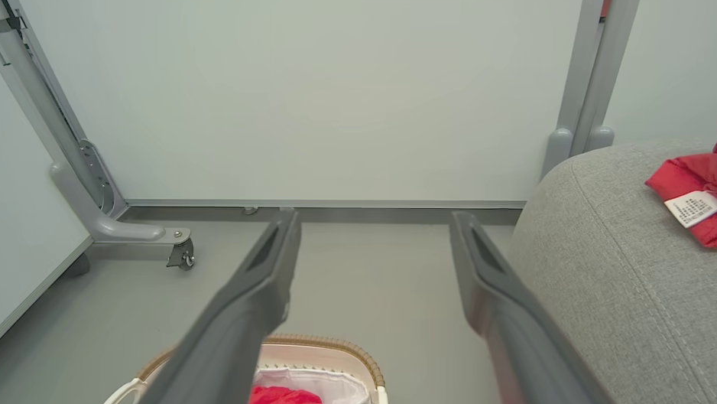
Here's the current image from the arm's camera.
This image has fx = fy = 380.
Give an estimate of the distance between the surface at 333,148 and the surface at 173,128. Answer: About 0.344 m.
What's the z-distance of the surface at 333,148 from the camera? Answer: That's 0.766 m.
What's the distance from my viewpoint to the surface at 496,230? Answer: Roughly 0.821 m from the viewpoint.
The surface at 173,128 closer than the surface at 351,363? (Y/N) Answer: N
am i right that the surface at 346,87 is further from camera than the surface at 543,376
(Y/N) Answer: Y
